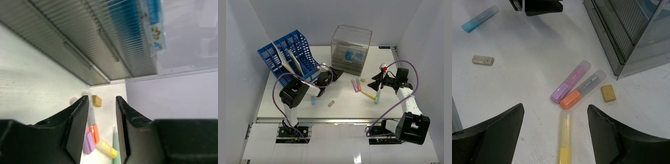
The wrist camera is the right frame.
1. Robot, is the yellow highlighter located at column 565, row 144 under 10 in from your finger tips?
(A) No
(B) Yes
B
